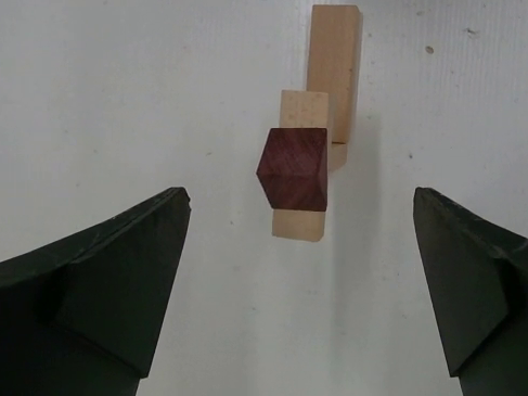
Let me know whether the dark reddish-brown block at pixel [293, 167] exceeds 1.4 cm in width.
Yes.

